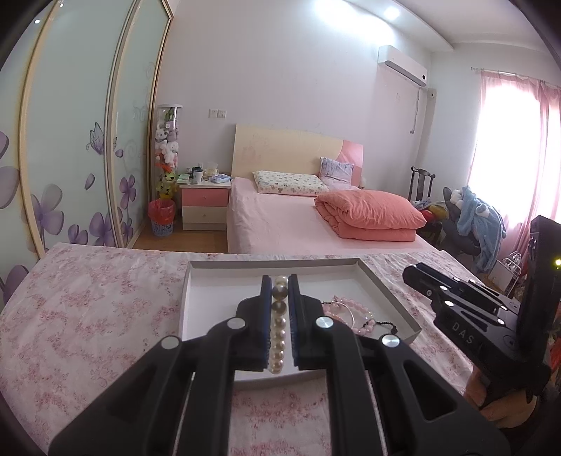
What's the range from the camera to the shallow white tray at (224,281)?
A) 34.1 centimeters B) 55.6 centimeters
A
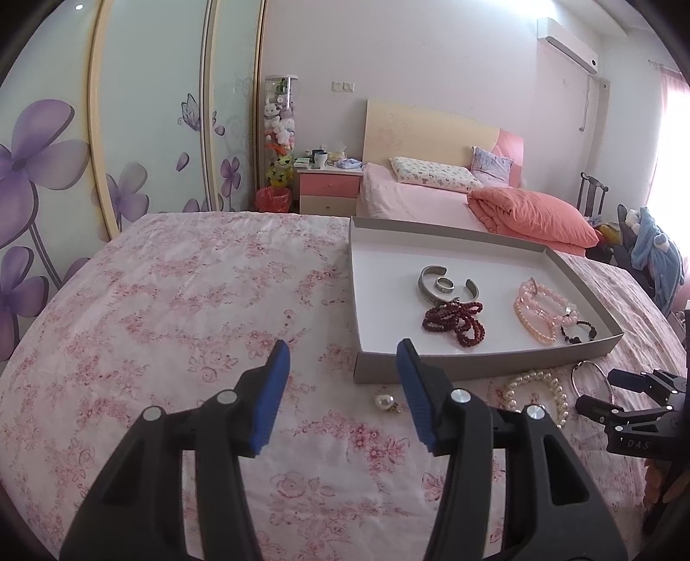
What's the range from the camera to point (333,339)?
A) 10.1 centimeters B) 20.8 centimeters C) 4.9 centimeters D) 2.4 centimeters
B
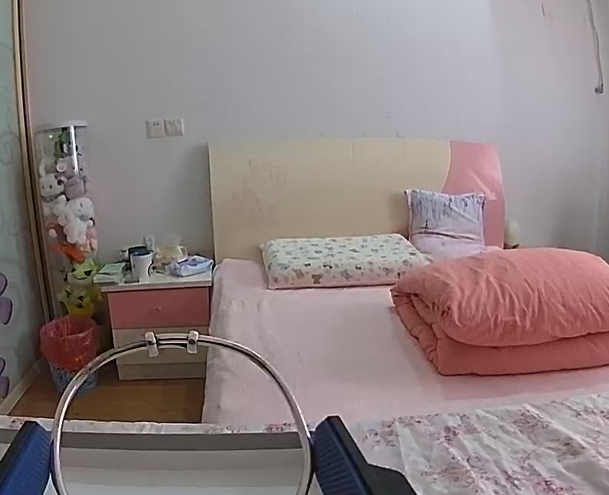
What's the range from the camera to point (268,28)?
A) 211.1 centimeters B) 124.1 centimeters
A
